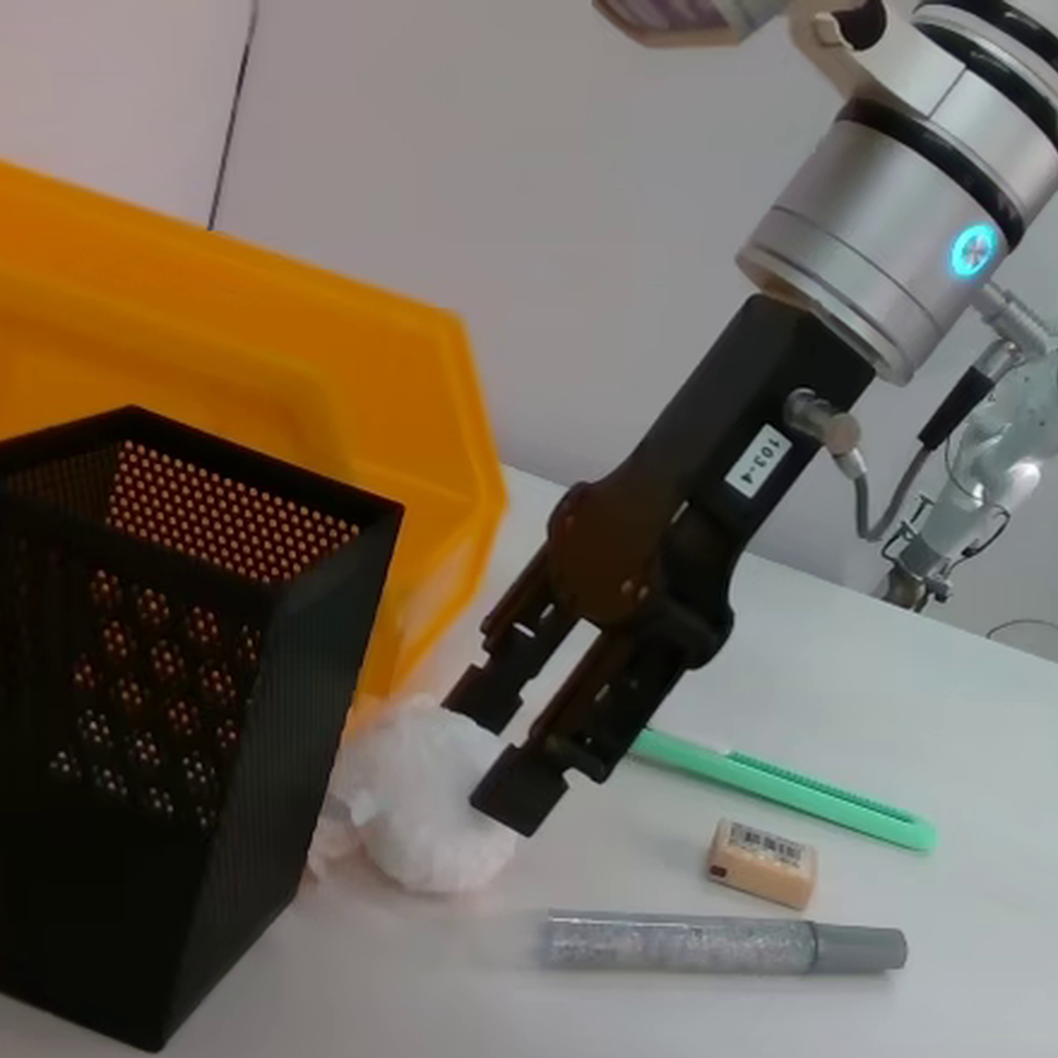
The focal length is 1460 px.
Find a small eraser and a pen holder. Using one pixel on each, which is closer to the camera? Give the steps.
Small eraser: pixel (773, 866), depth ≈ 44.2 cm
Pen holder: pixel (147, 607), depth ≈ 28.2 cm
Depths: 28.2 < 44.2
Closer to the camera: pen holder
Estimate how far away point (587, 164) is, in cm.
77.6
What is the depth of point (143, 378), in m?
0.390
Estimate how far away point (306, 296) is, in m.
0.503
